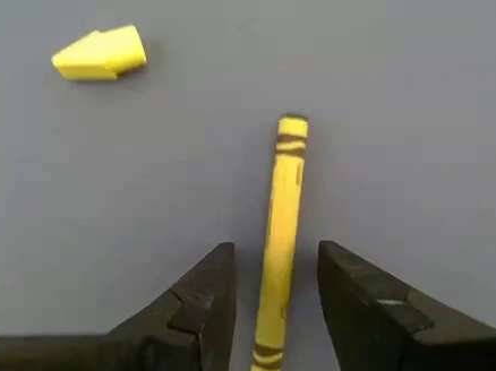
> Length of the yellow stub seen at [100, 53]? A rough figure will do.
1 inch
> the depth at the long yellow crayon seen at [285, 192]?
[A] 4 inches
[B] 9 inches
[A] 4 inches
